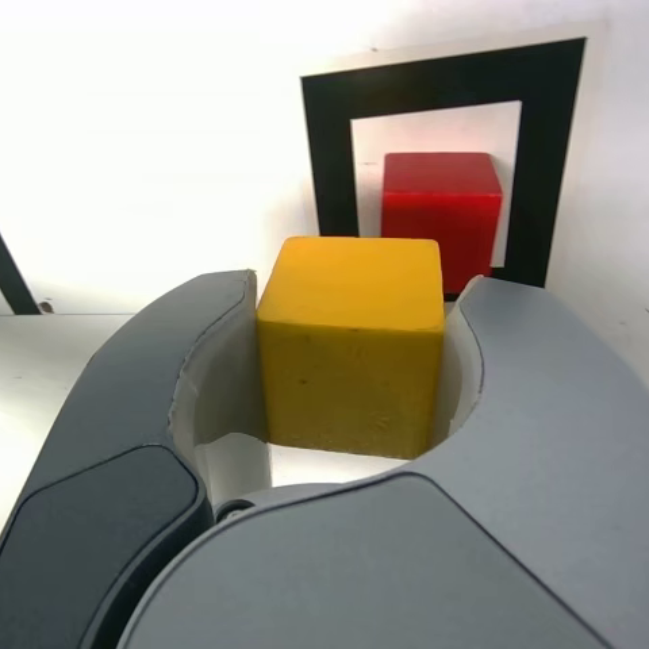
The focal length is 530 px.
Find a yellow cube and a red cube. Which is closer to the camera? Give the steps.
Yellow cube: at (377, 404), depth ≈ 11.3 cm
Red cube: at (441, 196), depth ≈ 17.7 cm
Depths: 11.3 < 17.7
Answer: yellow cube
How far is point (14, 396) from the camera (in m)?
0.368
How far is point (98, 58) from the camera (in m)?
0.214
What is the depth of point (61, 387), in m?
0.350
